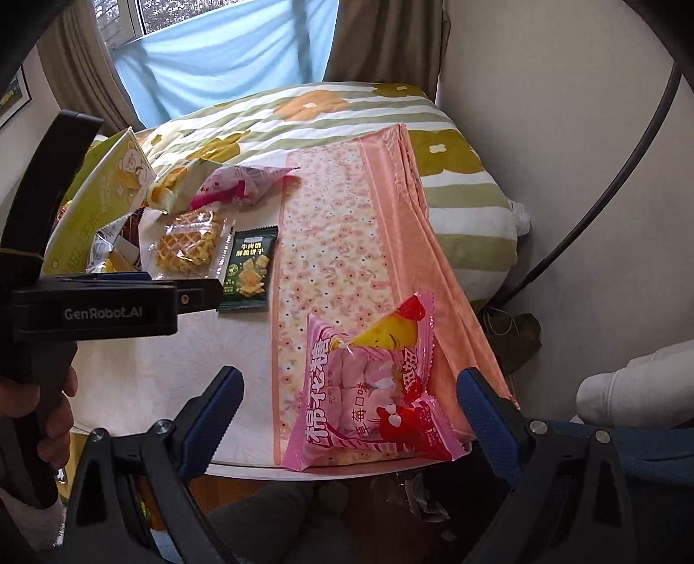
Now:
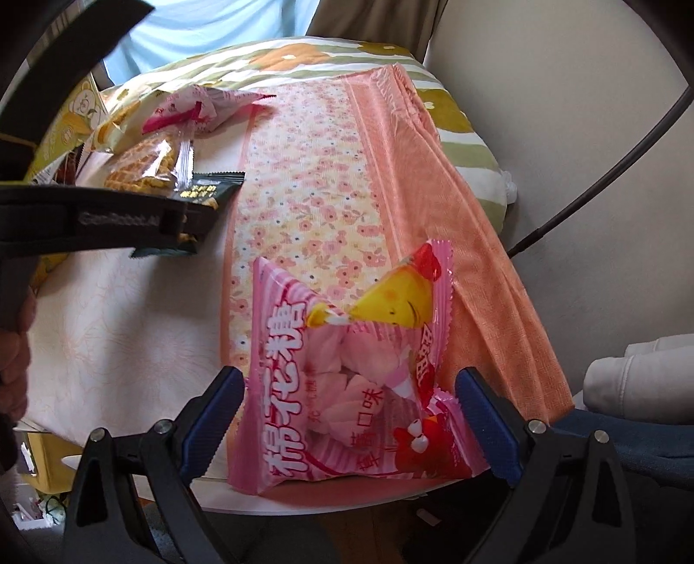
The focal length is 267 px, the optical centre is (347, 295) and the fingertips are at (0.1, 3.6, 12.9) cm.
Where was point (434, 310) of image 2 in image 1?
[418, 339]
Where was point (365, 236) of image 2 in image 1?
[376, 290]
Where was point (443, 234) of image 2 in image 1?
[425, 289]
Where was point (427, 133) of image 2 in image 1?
[417, 206]
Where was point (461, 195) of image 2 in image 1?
[436, 260]
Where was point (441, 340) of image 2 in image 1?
[426, 360]
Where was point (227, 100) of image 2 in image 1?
[264, 178]
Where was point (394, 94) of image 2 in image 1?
[397, 164]
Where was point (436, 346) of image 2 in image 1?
[422, 364]
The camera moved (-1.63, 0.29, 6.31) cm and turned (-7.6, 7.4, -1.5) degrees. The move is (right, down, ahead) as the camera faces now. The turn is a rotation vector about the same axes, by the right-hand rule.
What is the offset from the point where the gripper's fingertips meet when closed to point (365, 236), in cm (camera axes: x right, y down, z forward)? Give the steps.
Same point in image 1: (376, 290)
Lens distortion: small
Corrected for the turn = (376, 290) rotated by (7.6, -7.4, 1.5) degrees = (342, 255)
Shift in x = 342 - 365 = -23 px
Pixels from centre = 342 - 347 = -5 px
Depth = (focal length · move right - pixels from centre · move ahead) / shift = (267 · (-1.63) - (-5) · 6.31) / (-23) = (-435.21 - (-31.55)) / (-23) = -403.66 / (-23) = 17.6 cm
Right of the camera = (x - centre x) · depth / focal length = (365 - 347) · 17.6 / 267 = 1.2 cm
Down from the camera = (y - centre y) · depth / focal length = (236 - 295) · 17.6 / 267 = -3.9 cm
From the fingertips = (right, down, depth) - fingertips = (1.2, -3.9, 17.6) - (0.1, 3.6, 12.9) = (1.1, -7.5, 4.7) cm
If I closed now, would that point be between the fingertips? no
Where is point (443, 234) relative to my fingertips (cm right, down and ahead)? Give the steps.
Same point in image 1: (425, 289)
Lens distortion: small
Corrected for the turn = (425, 289) rotated by (7.6, -7.4, 1.5) degrees = (390, 255)
Shift in x = 390 - 443 = -53 px
Pixels from centre = 390 - 347 = 43 px
Depth = (focal length · move right - pixels from centre · move ahead) / shift = (267 · (-1.63) - 43 · 6.31) / (-53) = (-435.21 - 271.33) / (-53) = -706.54 / (-53) = 13.3 cm
Right of the camera ≈ 5.1 cm
Down from the camera ≈ -3.3 cm
From the fingertips = (right, down, depth) - fingertips = (5.1, -3.3, 13.3) - (0.1, 3.6, 12.9) = (5.0, -6.9, 0.4) cm
If I closed now, would that point be between the fingertips? no
